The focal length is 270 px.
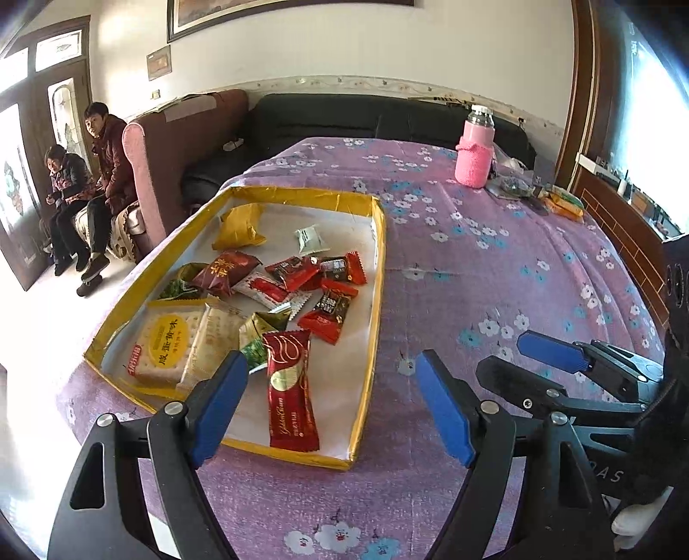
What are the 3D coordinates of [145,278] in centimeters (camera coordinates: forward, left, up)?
(22.4, 19.0, 0.5)

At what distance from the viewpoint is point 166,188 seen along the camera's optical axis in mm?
1126

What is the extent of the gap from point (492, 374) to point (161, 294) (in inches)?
11.37

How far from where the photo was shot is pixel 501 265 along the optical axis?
0.310m

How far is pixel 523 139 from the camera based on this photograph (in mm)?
1141

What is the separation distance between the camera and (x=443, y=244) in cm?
33.6

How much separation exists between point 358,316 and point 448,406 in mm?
167

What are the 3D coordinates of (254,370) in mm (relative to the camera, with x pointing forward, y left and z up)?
(181, 56, -64)

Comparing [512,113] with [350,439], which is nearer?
[350,439]

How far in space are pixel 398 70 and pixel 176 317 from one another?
1832mm

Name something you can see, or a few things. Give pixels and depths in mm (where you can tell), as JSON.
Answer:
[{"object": "yellow tray", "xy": [376, 302]}, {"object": "purple flowered cloth", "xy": [495, 276], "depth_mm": 294}, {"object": "pink bottle", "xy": [474, 162], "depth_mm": 461}]

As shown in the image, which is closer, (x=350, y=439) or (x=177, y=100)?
(x=350, y=439)

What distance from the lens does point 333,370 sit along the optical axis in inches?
7.99

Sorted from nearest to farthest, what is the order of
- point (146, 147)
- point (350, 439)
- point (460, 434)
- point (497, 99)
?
point (460, 434)
point (350, 439)
point (146, 147)
point (497, 99)

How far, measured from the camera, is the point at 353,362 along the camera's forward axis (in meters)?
0.209

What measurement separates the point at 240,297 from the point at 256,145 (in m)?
1.619

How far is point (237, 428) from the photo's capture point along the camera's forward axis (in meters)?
0.162

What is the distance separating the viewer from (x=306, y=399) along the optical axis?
16.4 centimetres
